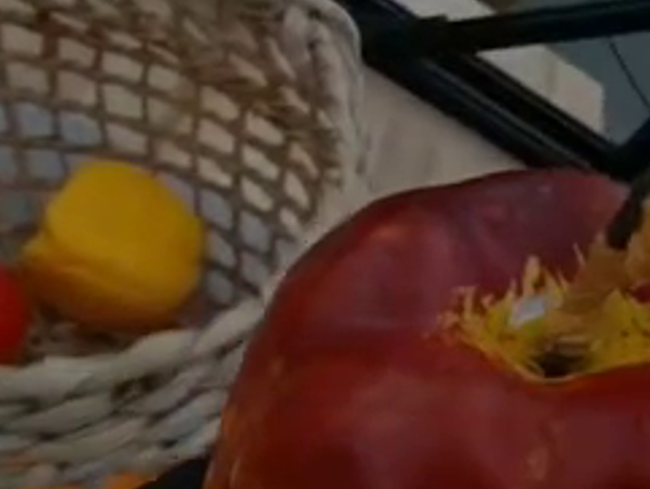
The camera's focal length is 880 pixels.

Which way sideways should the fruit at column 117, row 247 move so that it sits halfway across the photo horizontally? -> right
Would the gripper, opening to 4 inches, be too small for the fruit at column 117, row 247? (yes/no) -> no
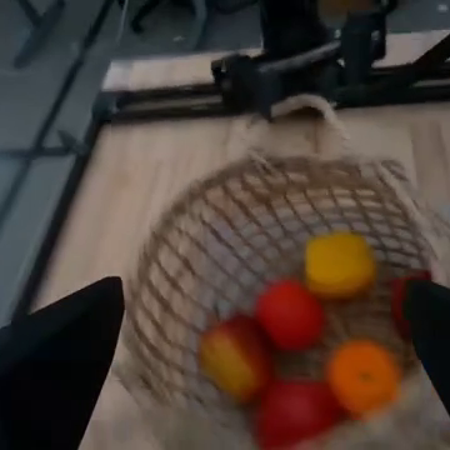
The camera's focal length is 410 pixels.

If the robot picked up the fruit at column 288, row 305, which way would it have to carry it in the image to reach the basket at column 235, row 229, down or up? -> up
